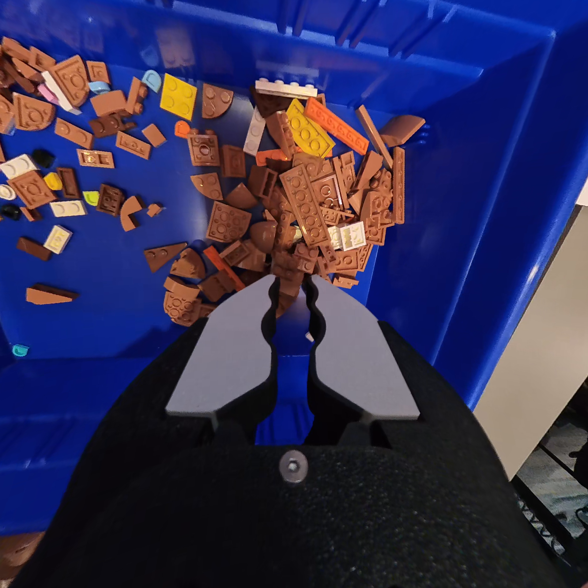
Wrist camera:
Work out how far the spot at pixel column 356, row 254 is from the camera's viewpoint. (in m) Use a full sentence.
The camera sees the spot at pixel column 356, row 254 at a depth of 0.179 meters.
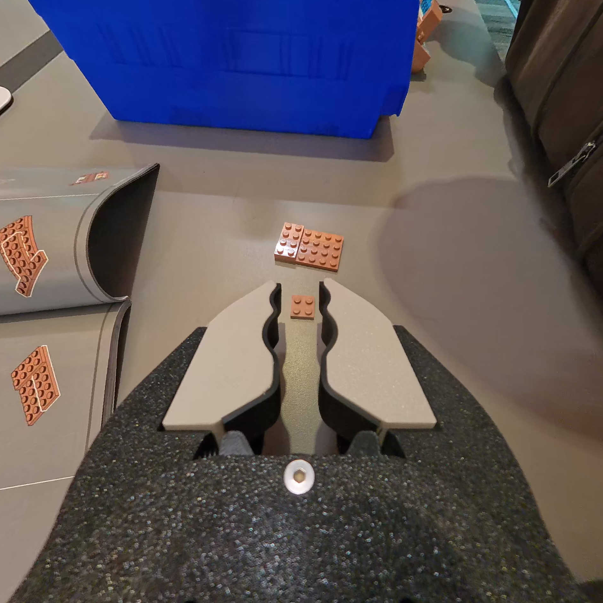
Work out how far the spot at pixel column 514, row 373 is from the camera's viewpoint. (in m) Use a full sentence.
The camera sees the spot at pixel column 514, row 373 at a depth of 0.162 meters.
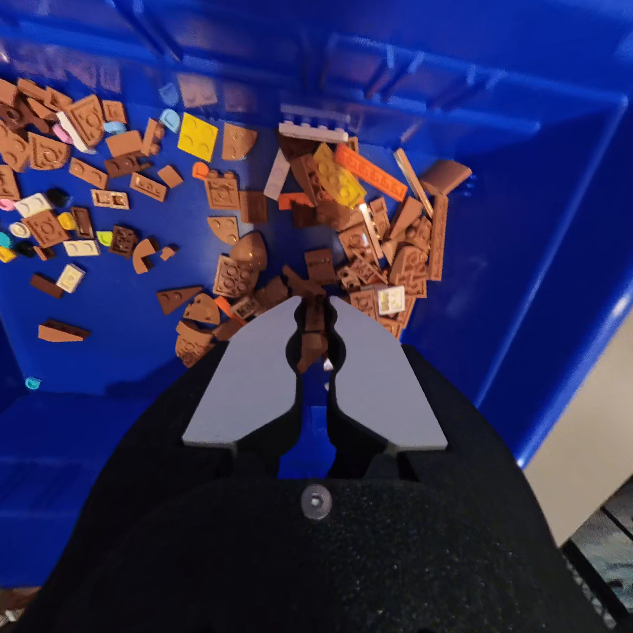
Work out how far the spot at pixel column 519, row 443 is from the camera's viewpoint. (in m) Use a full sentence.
The camera sees the spot at pixel column 519, row 443 at a depth of 0.104 meters.
